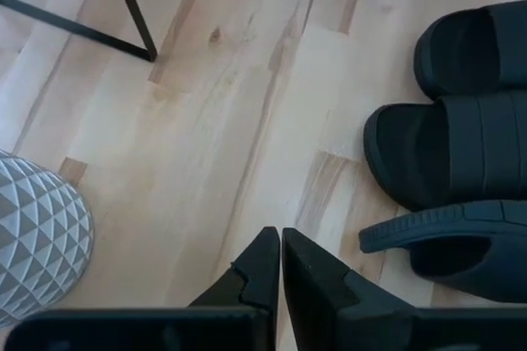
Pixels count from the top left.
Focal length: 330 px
- If I poke the right side of the potted plant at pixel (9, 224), as seen in the image, does it move closer to the black slide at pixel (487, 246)?
= no
- Was the camera aimed too far right to have the black slide centred?
= no
